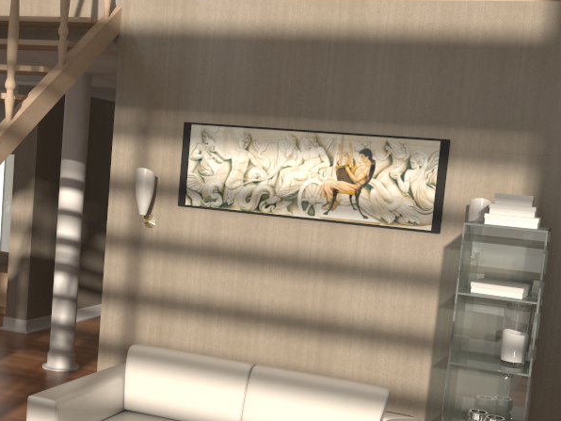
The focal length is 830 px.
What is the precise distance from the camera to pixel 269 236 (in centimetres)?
472

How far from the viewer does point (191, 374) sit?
4.39 m

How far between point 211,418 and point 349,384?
756 millimetres

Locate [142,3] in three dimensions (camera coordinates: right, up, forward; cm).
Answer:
(-81, 122, 498)

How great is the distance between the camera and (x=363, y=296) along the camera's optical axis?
14.9 feet

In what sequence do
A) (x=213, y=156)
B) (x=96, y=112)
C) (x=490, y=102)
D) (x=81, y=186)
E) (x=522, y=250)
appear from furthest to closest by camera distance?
(x=96, y=112) > (x=81, y=186) > (x=213, y=156) > (x=490, y=102) > (x=522, y=250)

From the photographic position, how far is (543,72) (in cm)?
422

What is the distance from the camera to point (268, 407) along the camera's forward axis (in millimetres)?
4214

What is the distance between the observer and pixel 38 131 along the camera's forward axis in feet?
26.0

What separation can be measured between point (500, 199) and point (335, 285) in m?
1.17

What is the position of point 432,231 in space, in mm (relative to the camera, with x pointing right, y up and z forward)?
(795, -110, 4392)

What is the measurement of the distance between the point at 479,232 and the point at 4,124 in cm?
240

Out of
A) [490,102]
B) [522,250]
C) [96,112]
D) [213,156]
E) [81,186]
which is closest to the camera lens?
[522,250]

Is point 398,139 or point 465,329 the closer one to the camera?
point 465,329

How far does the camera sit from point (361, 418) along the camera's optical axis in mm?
4058

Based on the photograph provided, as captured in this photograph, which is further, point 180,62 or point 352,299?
point 180,62

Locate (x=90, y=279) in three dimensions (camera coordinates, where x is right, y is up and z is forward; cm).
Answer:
(-207, -75, 902)

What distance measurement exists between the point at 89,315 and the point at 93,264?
1.87 ft

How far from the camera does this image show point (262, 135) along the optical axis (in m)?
4.72

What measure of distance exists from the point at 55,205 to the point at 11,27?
4337 mm

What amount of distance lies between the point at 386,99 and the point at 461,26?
0.52m

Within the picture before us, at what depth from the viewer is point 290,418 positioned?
4.17 m

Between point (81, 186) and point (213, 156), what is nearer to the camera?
point (213, 156)
